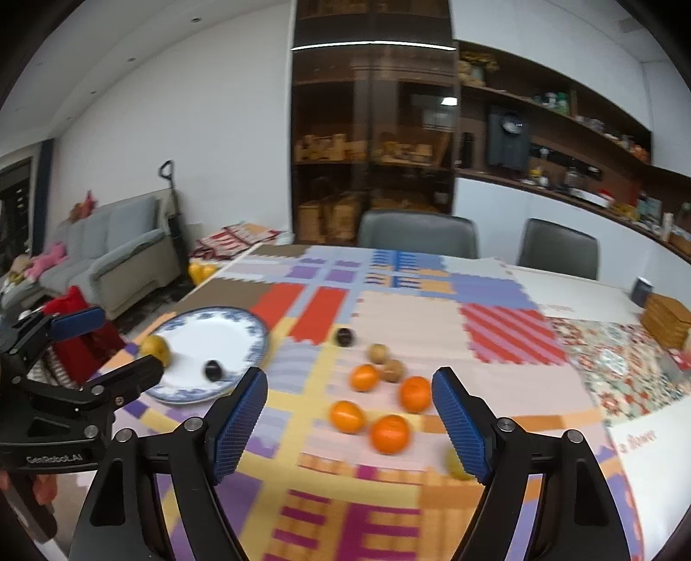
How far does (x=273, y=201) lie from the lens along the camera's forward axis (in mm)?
1653

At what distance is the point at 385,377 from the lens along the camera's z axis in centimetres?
30.7

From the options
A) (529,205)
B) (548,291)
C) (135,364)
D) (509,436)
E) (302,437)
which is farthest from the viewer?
(529,205)

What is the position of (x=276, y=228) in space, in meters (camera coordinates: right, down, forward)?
(-0.502, -0.471, 1.742)

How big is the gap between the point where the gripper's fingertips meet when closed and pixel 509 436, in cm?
8.2

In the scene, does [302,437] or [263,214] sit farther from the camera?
[263,214]

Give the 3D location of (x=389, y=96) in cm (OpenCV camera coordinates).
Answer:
(19.7, -99.2, 103.2)

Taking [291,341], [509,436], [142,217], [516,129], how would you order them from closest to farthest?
[509,436], [291,341], [516,129], [142,217]

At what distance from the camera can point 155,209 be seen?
5.562 feet

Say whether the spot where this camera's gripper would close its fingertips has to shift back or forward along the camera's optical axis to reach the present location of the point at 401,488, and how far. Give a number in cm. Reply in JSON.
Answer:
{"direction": "forward", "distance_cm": 6.2}

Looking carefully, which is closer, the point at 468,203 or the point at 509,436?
the point at 509,436

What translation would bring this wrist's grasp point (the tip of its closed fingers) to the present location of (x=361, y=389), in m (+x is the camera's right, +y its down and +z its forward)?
(0.012, 0.068, 0.161)

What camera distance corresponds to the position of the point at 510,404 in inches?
10.45

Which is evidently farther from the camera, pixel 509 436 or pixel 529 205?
pixel 529 205

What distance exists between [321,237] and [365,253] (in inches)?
32.91

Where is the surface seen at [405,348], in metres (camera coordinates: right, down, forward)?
(0.079, 0.072, 0.369)

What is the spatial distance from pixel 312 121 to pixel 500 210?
1.059 metres

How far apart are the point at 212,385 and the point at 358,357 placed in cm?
19.2

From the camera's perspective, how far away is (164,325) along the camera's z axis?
37.1cm

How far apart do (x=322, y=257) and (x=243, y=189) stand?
133.5 centimetres

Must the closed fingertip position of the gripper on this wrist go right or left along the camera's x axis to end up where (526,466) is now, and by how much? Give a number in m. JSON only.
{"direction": "right", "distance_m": 0.049}

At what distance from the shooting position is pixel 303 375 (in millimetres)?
319

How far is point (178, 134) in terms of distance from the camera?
4.834 feet

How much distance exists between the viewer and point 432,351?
36.4 centimetres

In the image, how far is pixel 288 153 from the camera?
1.201m

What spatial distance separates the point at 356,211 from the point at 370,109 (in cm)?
56.9

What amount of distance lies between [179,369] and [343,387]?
0.746 ft
